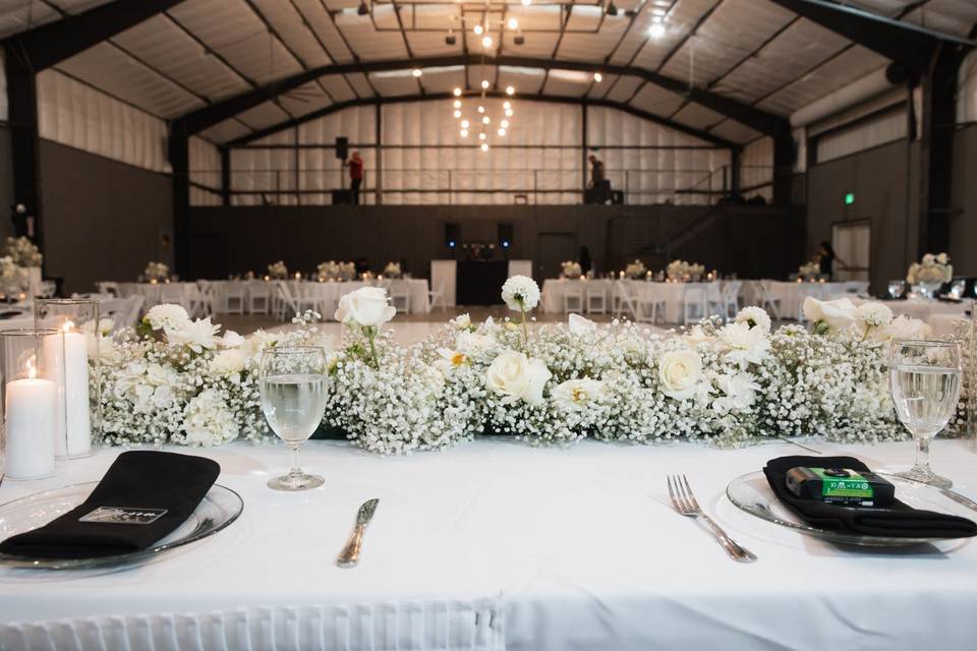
Do you think the glass candle holder near (x=76, y=367) or the lit candle near (x=72, y=389) is bigger in real life? Use a full sentence.
The larger object between the glass candle holder near (x=76, y=367) and the lit candle near (x=72, y=389) turns out to be the glass candle holder.
Longest side of the stemmed wine glass near (x=925, y=396) — how long? Use a full sentence.
From one end to the other, the stemmed wine glass near (x=925, y=396) is roughly 0.16m.
Tell me if the stemmed wine glass near (x=925, y=396) would slide into a 0.04m opening without touching the sides. Return a boolean.
False
What depth does the camera see the silver knife near (x=357, y=535) at? Use a full sentence.
Seen from the camera, the silver knife near (x=357, y=535) lies at a depth of 1.13m.
the depth at the stemmed wine glass near (x=925, y=396)? Use a full sentence.
From the lens, the stemmed wine glass near (x=925, y=396) is about 1.27m away.
